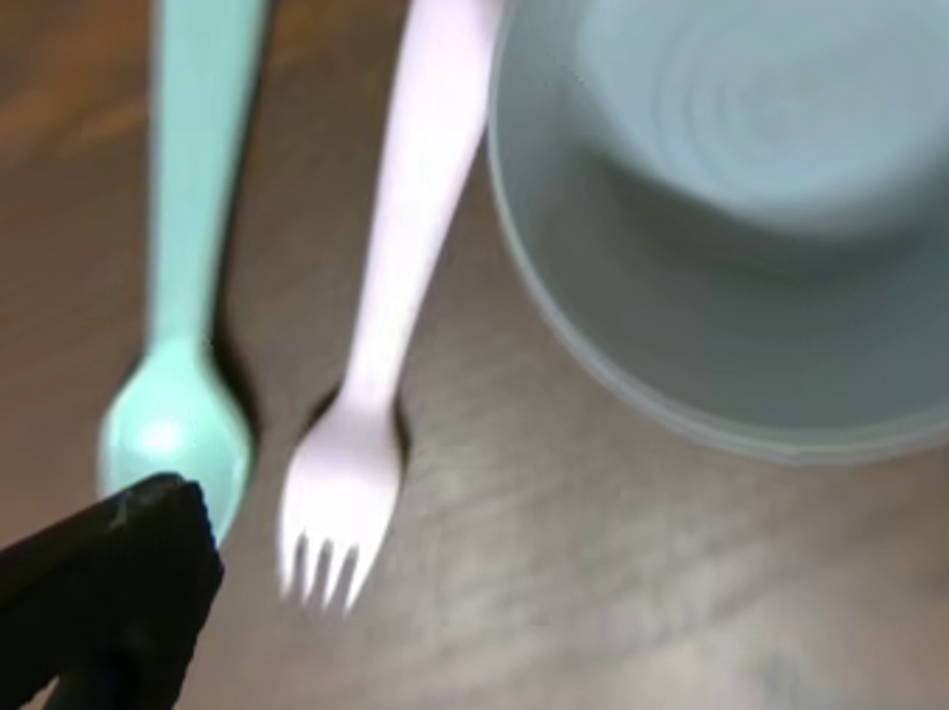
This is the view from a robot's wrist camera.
- For alignment with the pale fork at 343,481, would you move the gripper left or right?
- Left.
- Give me the side offset to the mint spoon at 175,427, measured from the fingertips.
- Left by 3.9 in.
- How much more must the gripper move forward for its fingers to be level with the pale fork at 343,481?
- 3.6 in.
- How far should the end effector advance along its axis to be level with the mint spoon at 175,427?
- 3.7 in.
